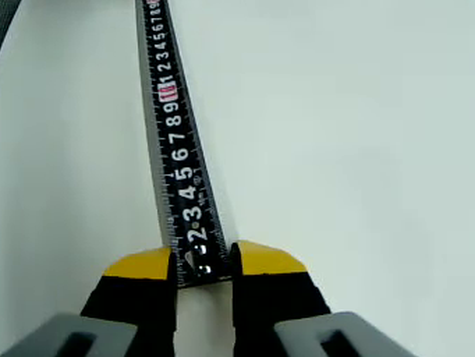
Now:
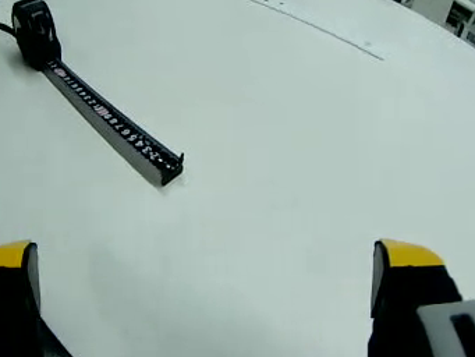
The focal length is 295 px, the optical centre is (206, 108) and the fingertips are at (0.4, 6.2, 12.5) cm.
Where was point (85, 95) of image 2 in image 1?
[162, 53]
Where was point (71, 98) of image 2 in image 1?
[142, 51]
